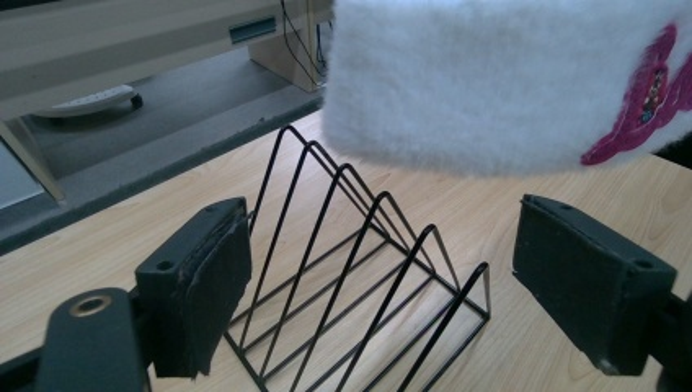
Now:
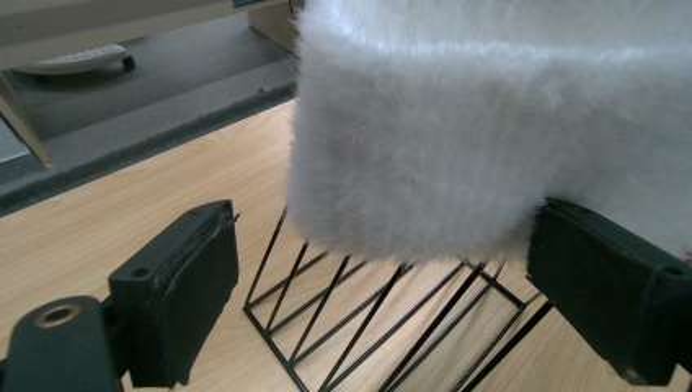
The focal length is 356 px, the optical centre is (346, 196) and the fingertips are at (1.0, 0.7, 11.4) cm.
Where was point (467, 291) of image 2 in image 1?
[434, 304]
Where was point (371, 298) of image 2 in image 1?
[340, 314]
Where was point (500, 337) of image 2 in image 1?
[463, 348]
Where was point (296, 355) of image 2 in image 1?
[264, 373]
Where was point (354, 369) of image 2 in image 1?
[322, 383]
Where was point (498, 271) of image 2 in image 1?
[465, 284]
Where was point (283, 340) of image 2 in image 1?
[255, 358]
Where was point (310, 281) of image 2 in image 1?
[283, 302]
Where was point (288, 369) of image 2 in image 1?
[259, 385]
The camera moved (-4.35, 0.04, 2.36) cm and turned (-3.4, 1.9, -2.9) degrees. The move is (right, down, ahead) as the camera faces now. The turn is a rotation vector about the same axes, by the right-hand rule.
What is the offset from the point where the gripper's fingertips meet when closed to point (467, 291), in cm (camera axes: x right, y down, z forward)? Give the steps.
In image 1: (434, 304)
Lens distortion: small
Without the rotation = (434, 304) rotated by (3.4, -1.9, 2.9) degrees = (415, 285)
Disparity in x = 415 - 467 = -52 px
Pixels from centre = 415 - 346 = 69 px
Depth = (focal length * move right - pixels from centre * move ahead) / disparity = (356 * (-4.35) - 69 * 2.36) / (-52) = (-1548.6 - 162.84) / (-52) = -1711.44 / (-52) = 32.9 cm
Right of the camera: about 11.3 cm
Down from the camera: about 8.9 cm
Offset = (right, down, depth) - fingertips = (11.3, 8.9, 32.9) - (1.0, 0.7, 11.4) = (10.3, 8.2, 21.5) cm
Between the fingers? no
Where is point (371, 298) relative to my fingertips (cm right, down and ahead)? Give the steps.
In image 1: (340, 314)
Lens distortion: small
Without the rotation = (340, 314) rotated by (3.4, -1.9, 2.9) degrees = (323, 290)
Disparity in x = 323 - 371 = -48 px
Pixels from centre = 323 - 346 = -23 px
Depth = (focal length * move right - pixels from centre * move ahead) / disparity = (356 * (-4.35) - (-23) * 2.36) / (-48) = (-1548.6 - (-54.28)) / (-48) = -1494.32 / (-48) = 31.1 cm
Right of the camera = (x - centre x) * depth / focal length = (371 - 346) * 31.1 / 356 = 2.2 cm
Down from the camera = (y - centre y) * depth / focal length = (298 - 196) * 31.1 / 356 = 8.9 cm
Offset = (right, down, depth) - fingertips = (2.2, 8.9, 31.1) - (1.0, 0.7, 11.4) = (1.2, 8.2, 19.7) cm
Between the fingers? no
